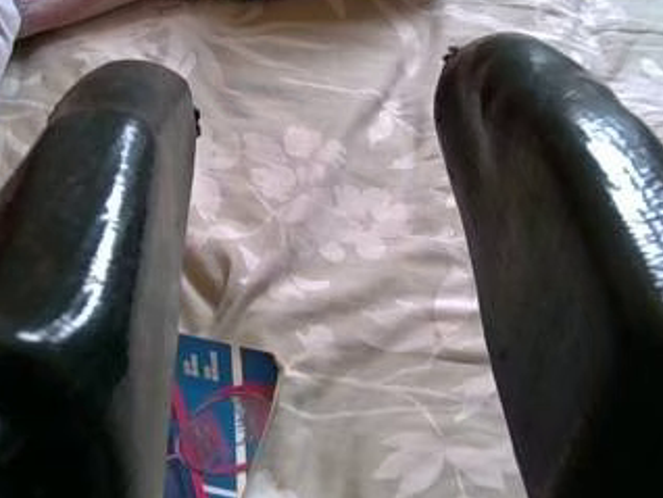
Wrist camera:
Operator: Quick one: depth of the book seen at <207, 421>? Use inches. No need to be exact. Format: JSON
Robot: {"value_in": 16}
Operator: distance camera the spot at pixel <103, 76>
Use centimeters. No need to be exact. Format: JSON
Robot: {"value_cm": 9}
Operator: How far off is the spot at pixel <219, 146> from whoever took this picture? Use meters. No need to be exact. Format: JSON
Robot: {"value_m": 0.56}
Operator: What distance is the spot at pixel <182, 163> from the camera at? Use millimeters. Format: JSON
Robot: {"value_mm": 87}
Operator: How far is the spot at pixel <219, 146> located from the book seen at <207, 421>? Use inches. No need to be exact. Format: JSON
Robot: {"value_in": 8}
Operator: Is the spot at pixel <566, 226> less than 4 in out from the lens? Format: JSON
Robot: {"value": true}
